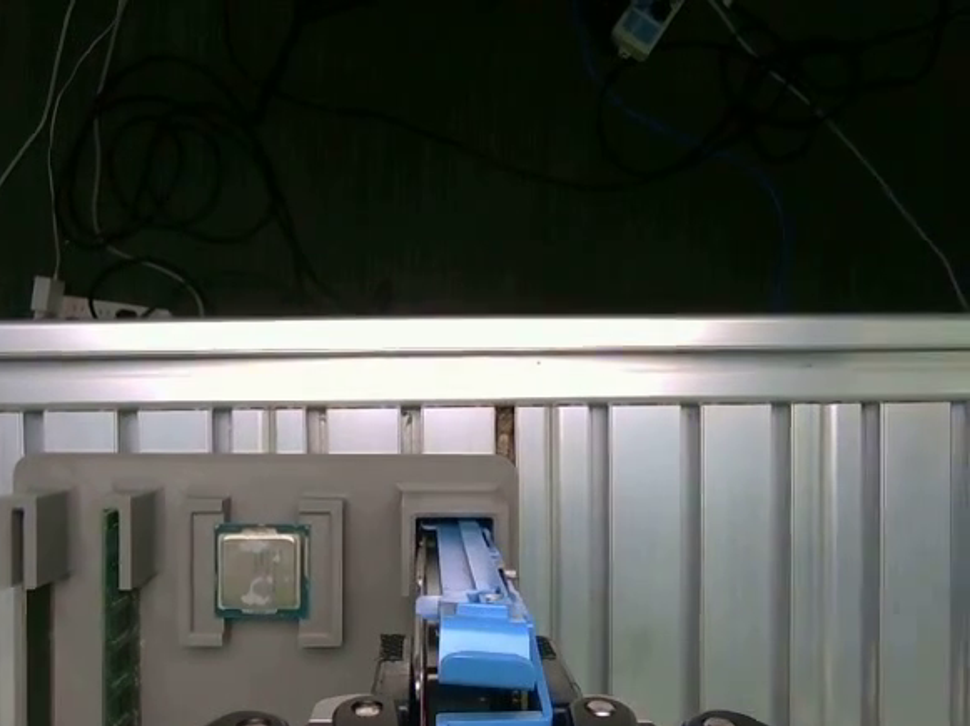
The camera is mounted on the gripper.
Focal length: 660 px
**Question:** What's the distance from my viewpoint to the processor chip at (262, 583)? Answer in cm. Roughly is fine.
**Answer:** 26

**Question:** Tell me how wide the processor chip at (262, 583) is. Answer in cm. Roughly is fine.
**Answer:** 3

